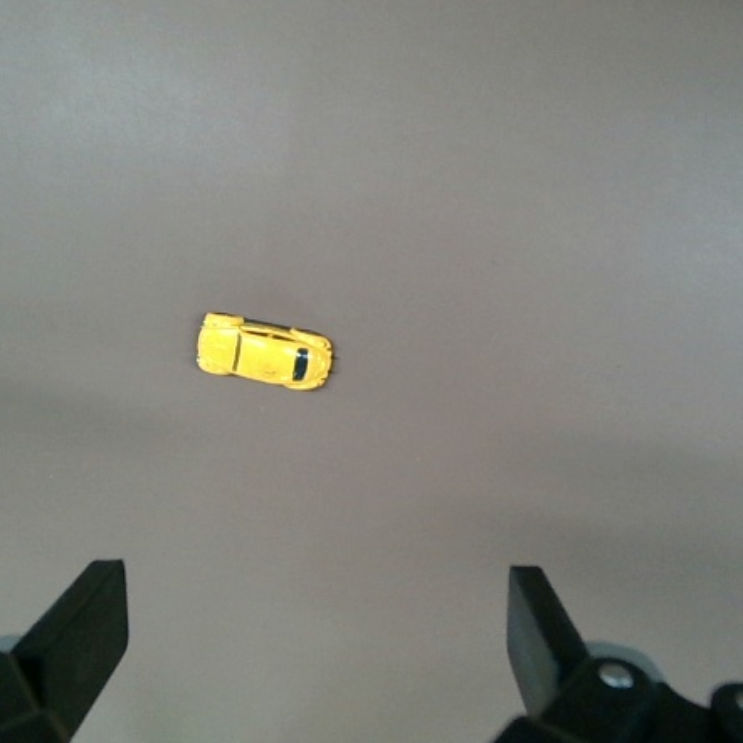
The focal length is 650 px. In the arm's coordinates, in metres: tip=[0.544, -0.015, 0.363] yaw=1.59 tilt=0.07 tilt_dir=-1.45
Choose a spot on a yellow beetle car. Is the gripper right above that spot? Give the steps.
Yellow beetle car: pixel (263, 352)
Where the gripper would land: (379, 360)
Error right in the image ≈ -0.087 m
Error up in the image ≈ 0.013 m
Image right, in the arm's axes = (cos(yaw), sin(yaw)) = (cos(1.59), sin(1.59)) = (-0.019, 1.000)
Image up, in the arm's axes = (-sin(yaw), cos(yaw)) = (-1.000, -0.019)
Move = error right · image right + error up · image up = -0.087 · (-0.019, 1.000) + 0.013 · (-1.000, -0.019) = (-0.011, -0.087) m
Goal = tip + move = (0.544, -0.015) + (-0.011, -0.087) = (0.533, -0.102) m
Distance to move = √((-0.011)² + (-0.087)²) = 0.088 m
Lined up (within 0.02 m)? 0.088 ≥ 0.02, so no
